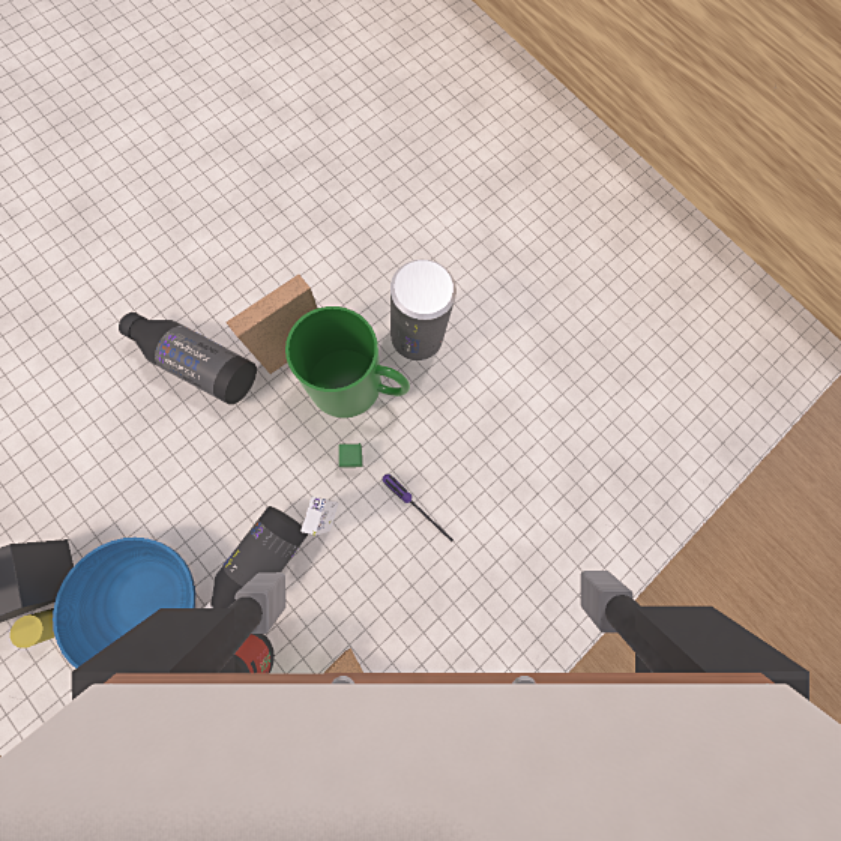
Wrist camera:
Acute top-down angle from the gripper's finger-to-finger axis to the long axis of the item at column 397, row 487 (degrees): 43 deg
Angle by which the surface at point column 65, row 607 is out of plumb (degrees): 19 deg
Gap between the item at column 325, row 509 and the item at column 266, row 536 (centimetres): 0.8 cm
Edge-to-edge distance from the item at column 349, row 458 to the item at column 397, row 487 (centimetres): 2.7 cm
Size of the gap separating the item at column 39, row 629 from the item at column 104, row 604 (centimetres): 1.8 cm
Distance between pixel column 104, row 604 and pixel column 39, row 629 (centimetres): 5.1 cm
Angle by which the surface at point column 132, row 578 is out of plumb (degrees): 88 deg
